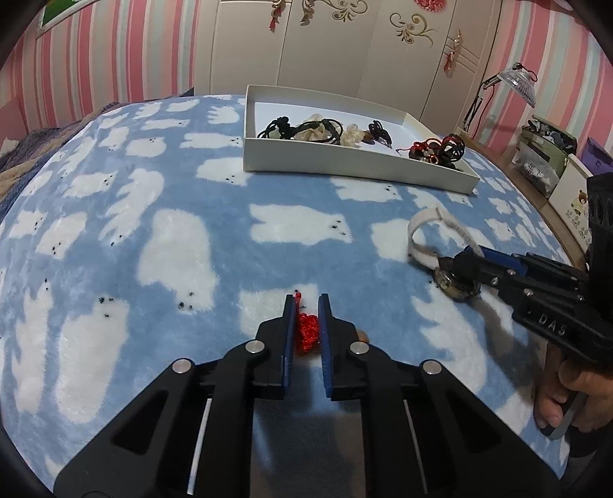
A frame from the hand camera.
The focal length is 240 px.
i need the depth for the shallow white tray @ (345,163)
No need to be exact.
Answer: Roughly 22 centimeters from the viewpoint.
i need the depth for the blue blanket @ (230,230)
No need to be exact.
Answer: Roughly 16 centimeters from the viewpoint.
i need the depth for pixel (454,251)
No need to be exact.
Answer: Roughly 19 centimeters from the viewpoint.
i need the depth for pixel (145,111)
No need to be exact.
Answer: Roughly 29 centimeters from the viewpoint.
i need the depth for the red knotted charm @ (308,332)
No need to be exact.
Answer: Roughly 11 centimeters from the viewpoint.
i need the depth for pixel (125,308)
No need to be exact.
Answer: Roughly 10 centimeters from the viewpoint.
